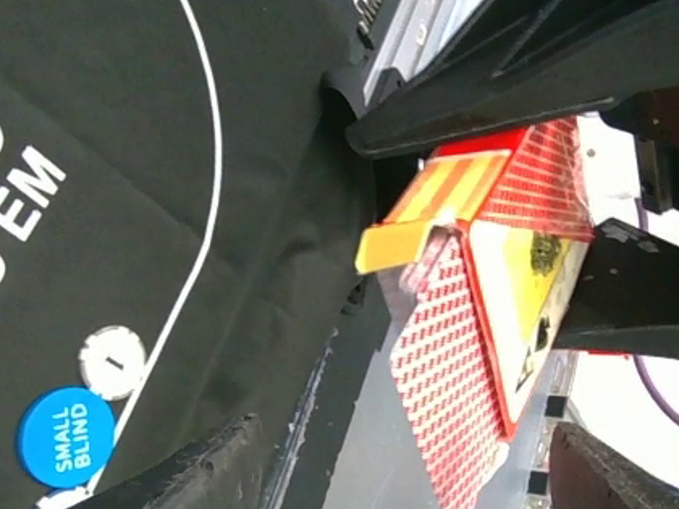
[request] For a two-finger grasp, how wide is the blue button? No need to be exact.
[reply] Roughly 48 mm.
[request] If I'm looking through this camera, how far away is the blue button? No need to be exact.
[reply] Roughly 348 mm.
